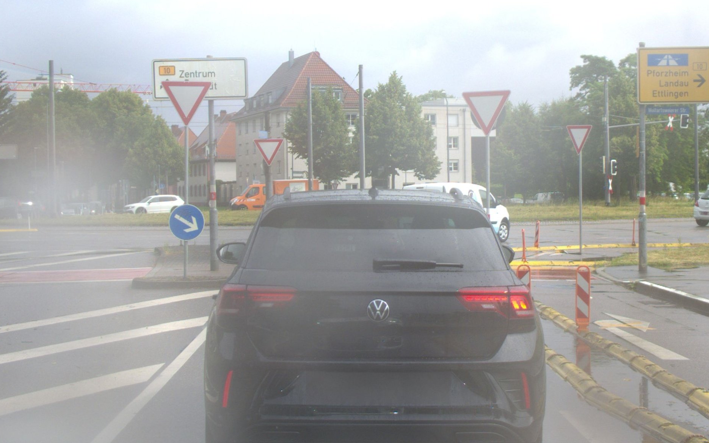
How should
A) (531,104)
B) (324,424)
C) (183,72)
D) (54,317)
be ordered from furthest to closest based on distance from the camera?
(183,72)
(531,104)
(54,317)
(324,424)

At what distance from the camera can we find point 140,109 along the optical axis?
25.1m

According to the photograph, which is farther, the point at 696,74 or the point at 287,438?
the point at 696,74

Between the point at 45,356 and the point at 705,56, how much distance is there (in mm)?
16711

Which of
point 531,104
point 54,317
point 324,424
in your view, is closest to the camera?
point 324,424

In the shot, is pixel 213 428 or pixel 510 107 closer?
pixel 213 428

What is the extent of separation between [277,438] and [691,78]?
2068 cm

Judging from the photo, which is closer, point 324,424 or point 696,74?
point 324,424

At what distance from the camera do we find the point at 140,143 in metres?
25.3

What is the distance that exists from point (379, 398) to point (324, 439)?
1.06 feet

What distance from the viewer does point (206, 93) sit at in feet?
69.8

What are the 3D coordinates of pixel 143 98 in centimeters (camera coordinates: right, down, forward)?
(-409, -237, 2515)

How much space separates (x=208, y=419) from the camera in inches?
246

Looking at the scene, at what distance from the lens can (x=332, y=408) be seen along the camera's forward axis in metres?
6.21

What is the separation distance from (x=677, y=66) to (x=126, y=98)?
35.3 ft

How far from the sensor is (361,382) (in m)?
6.14

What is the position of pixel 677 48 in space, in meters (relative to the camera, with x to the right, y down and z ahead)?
(6.31, -3.35, 25.37)

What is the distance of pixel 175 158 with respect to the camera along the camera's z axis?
21.2 meters

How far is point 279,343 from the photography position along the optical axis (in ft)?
20.6

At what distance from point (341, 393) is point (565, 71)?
20486 millimetres

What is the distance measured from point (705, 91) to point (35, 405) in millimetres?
18690

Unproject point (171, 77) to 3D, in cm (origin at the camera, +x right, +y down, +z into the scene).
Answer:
(-356, -278, 2523)

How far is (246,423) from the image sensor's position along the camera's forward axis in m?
6.23
